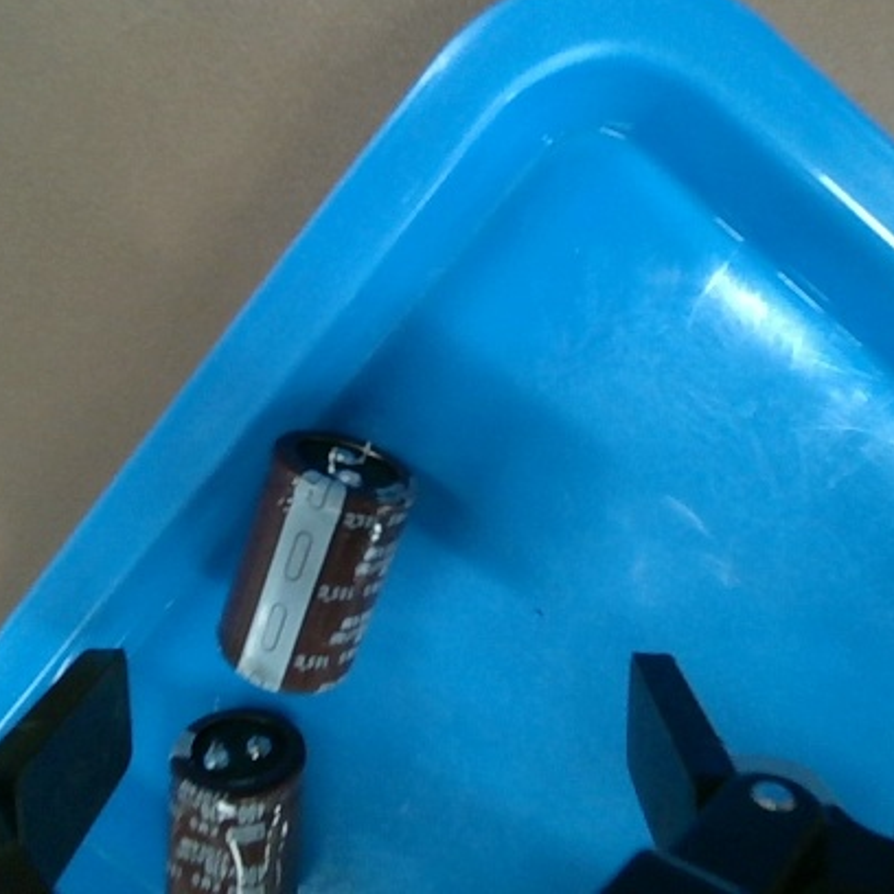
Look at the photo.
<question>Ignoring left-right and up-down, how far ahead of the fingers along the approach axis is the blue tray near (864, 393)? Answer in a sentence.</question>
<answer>The approach depth from the fingertips to the blue tray near (864, 393) is about 1.3cm.</answer>
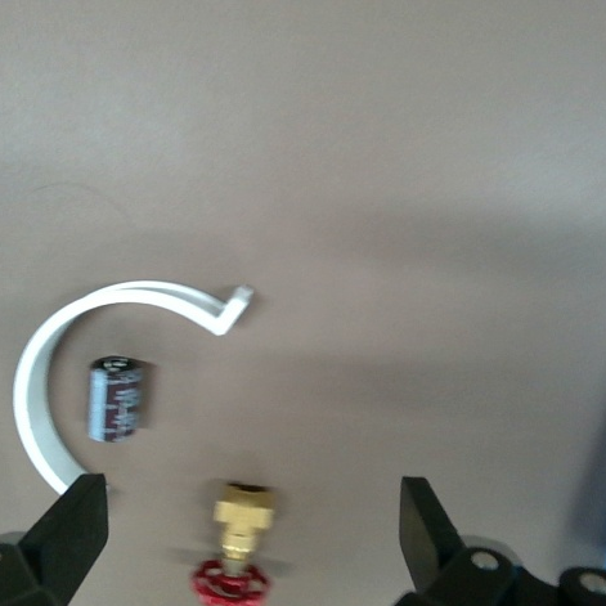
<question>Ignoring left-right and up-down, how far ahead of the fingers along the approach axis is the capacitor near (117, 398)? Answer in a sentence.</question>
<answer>The approach depth from the fingertips to the capacitor near (117, 398) is about 14.3cm.</answer>
